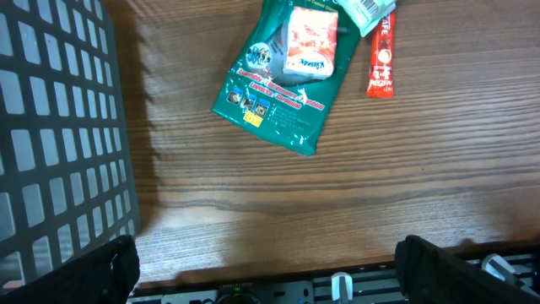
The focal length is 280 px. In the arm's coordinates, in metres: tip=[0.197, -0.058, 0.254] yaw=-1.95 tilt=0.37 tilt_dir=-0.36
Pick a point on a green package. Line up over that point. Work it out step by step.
Green package: at (274, 101)
Spot straight below the gripper: (271, 161)
Offset right in the image ≈ 0.003 m
Offset up in the image ≈ 0.076 m
Image right, in the arm's axes = (cos(yaw), sin(yaw)) = (cos(-1.95), sin(-1.95)) = (-0.370, -0.929)
Image up, in the arm's axes = (-sin(yaw), cos(yaw)) = (0.929, -0.370)
Move = offset right × image right + offset up × image up = 0.003 × (-0.370, -0.929) + 0.076 × (0.929, -0.370) = (0.069, -0.031) m
New position = tip + move = (0.197, -0.058) + (0.069, -0.031) = (0.266, -0.089) m
Length of the move = √(0.069² + (-0.031)²) = 0.076 m
Lined up to begin with (within 0.02 m)? 0.076 ≥ 0.02, so no
